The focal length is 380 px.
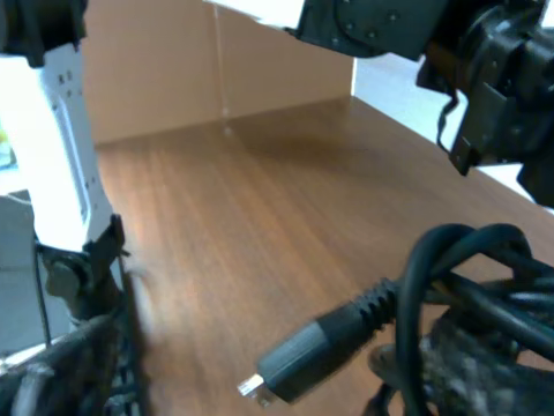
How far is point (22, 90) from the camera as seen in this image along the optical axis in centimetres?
28.8

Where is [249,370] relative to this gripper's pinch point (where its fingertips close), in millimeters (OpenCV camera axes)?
(-32, 162, 358)

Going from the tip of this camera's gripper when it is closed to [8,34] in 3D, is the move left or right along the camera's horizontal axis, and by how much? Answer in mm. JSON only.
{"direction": "left", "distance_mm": 182}

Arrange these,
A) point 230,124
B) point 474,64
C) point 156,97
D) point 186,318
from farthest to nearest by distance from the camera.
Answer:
point 230,124 > point 156,97 > point 186,318 > point 474,64

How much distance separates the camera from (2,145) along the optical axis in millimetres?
2328

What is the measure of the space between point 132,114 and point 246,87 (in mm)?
304

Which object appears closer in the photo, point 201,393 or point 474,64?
point 474,64

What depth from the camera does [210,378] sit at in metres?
0.445

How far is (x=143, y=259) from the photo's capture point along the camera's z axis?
0.605 m

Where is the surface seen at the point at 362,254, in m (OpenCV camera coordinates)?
(0.139, 0.075, 0.607)

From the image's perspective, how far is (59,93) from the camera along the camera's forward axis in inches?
11.89

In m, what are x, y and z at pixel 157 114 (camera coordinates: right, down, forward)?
(-0.303, -0.236, 0.946)

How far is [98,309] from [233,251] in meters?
0.223

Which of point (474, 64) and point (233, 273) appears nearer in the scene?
point (474, 64)

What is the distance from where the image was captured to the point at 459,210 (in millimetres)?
699

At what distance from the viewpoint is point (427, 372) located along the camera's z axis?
8.8cm

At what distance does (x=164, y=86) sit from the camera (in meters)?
0.916

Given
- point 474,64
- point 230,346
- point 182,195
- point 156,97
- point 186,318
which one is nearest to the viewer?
point 474,64

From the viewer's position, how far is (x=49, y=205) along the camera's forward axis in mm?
359

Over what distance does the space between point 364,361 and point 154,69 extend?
0.780m

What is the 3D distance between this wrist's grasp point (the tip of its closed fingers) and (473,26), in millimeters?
196

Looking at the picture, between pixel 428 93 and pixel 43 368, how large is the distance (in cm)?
96.6

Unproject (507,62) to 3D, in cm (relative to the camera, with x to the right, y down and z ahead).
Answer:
(8.8, -5.6, 14.3)

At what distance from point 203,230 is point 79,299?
0.257 meters

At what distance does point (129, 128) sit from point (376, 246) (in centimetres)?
67.6

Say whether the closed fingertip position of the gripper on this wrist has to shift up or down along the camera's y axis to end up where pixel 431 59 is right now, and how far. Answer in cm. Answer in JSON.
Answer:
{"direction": "up", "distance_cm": 12.8}
